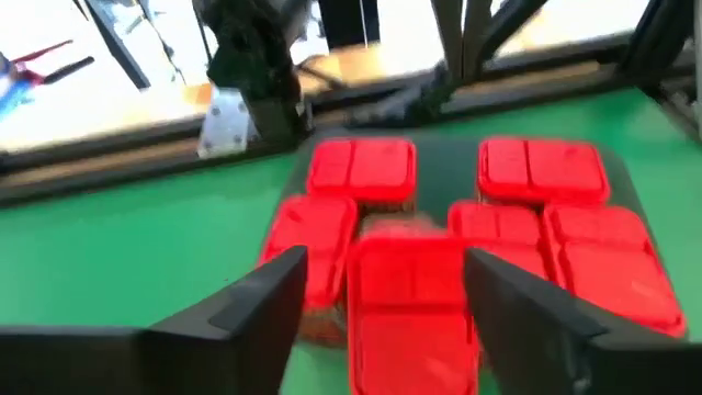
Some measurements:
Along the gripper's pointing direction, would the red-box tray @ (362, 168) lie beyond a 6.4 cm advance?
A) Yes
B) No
A) Yes
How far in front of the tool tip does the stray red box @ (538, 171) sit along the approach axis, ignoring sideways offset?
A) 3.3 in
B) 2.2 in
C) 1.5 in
A) 3.3 in
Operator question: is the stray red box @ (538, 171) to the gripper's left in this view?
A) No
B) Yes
A) No
